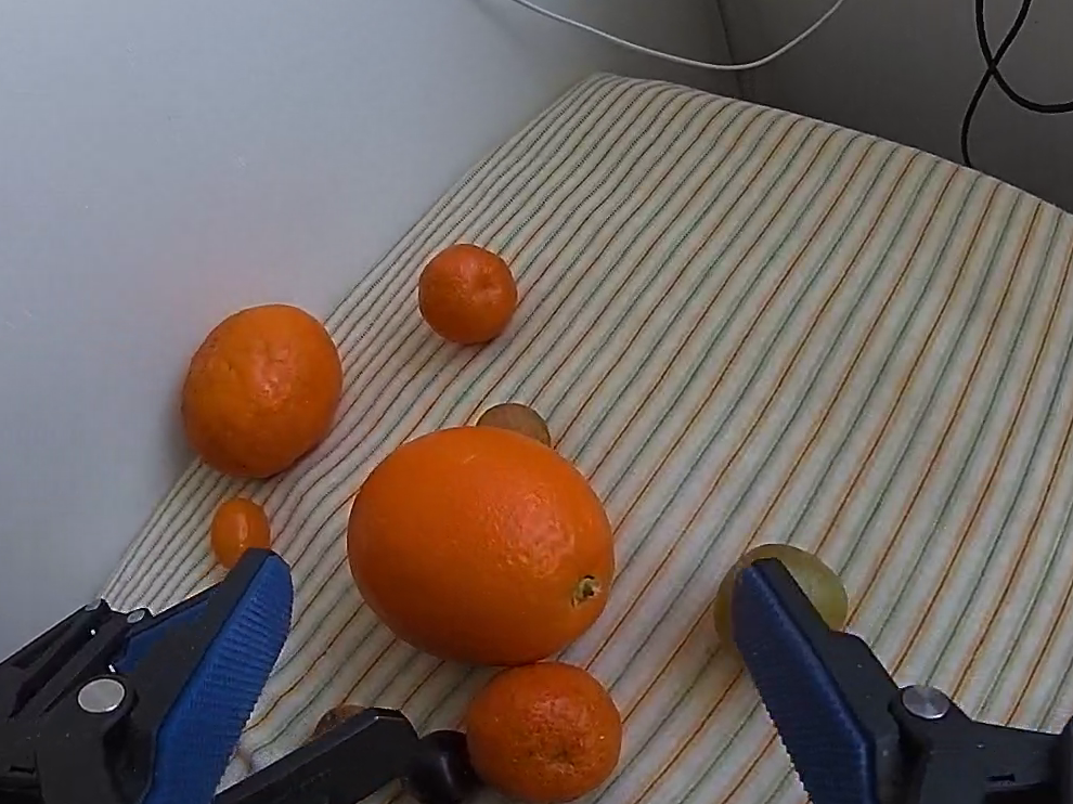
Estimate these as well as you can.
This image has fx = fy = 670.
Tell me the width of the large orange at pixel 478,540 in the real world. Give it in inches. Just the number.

3

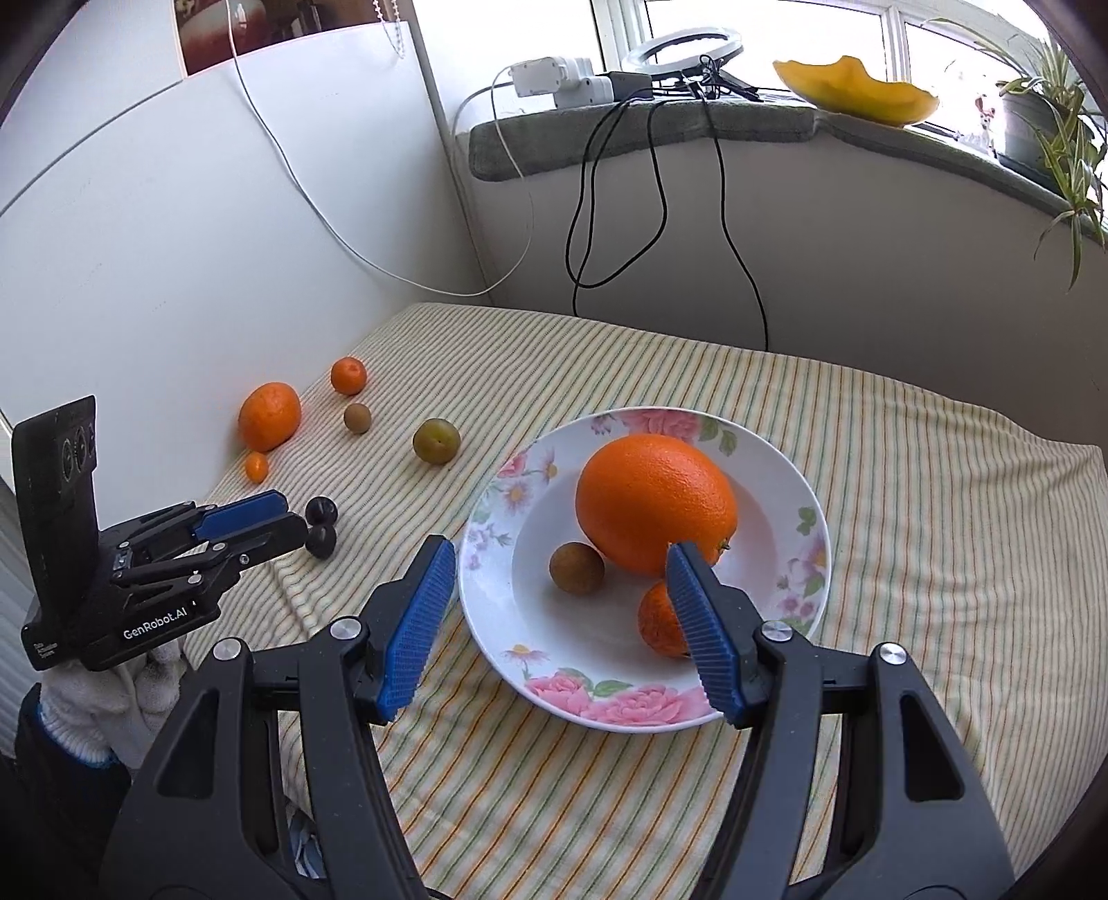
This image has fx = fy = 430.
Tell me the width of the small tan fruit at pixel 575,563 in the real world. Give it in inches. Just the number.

1

